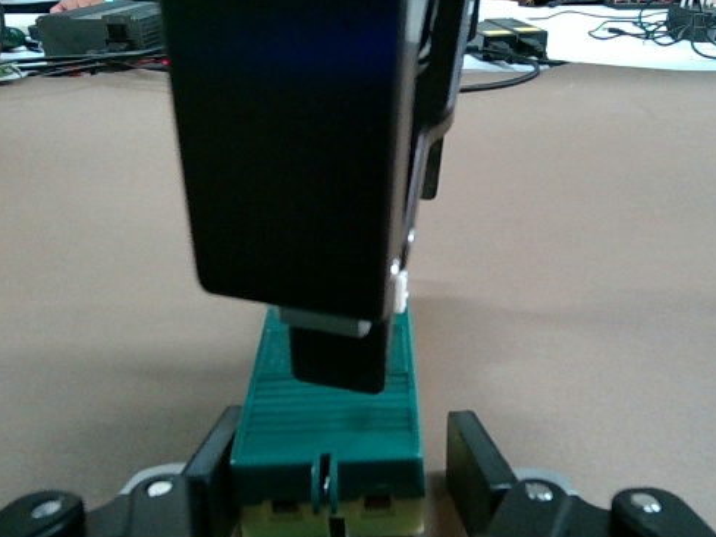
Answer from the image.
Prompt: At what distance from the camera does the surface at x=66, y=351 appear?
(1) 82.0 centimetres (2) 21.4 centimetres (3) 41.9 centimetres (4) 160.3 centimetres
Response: 2

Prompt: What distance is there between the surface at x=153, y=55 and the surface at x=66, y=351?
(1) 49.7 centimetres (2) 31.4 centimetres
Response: 1

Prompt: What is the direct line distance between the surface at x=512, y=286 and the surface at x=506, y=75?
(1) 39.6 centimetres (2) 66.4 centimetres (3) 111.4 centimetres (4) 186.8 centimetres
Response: 1

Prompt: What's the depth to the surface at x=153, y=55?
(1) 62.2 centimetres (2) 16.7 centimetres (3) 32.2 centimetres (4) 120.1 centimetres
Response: 1

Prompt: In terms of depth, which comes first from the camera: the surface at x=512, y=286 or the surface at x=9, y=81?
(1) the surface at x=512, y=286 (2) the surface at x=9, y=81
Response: 1

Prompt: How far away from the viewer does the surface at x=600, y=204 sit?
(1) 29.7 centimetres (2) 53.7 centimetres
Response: 1

